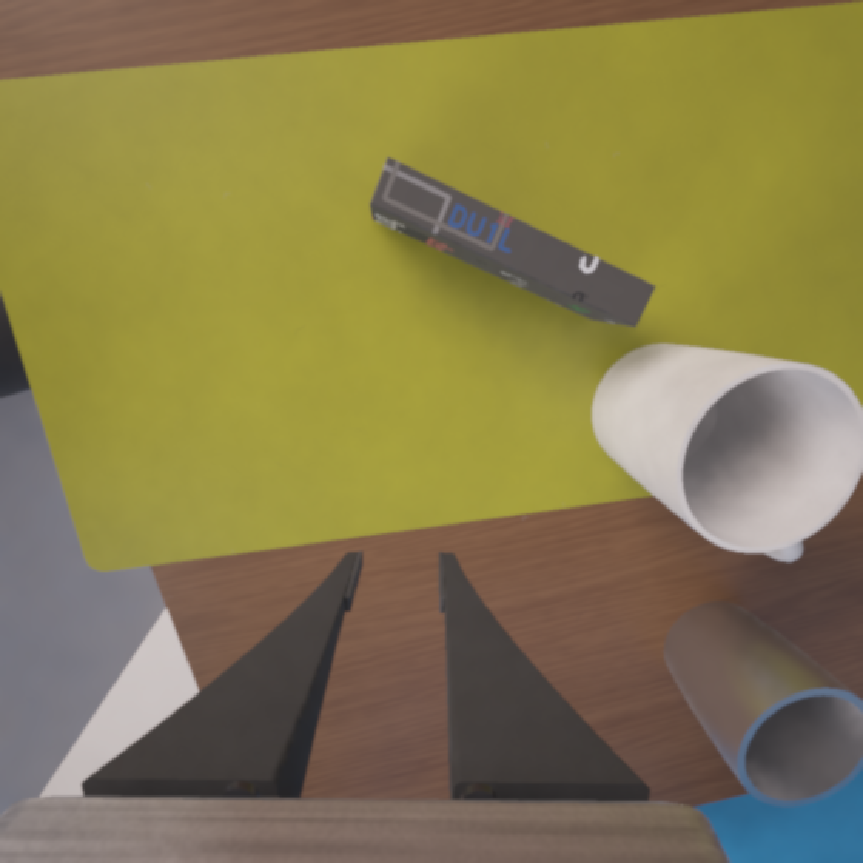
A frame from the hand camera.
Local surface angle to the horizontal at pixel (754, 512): 89°
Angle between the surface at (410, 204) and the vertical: 90°
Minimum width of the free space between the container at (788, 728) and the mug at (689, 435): 6 cm
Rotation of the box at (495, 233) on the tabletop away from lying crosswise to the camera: 23°
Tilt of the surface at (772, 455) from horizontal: 88°
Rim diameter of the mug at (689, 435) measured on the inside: 8 cm
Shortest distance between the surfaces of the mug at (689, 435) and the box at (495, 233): 3 cm
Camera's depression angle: 74°
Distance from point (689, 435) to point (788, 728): 23 cm
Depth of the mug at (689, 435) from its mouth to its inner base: 9 cm
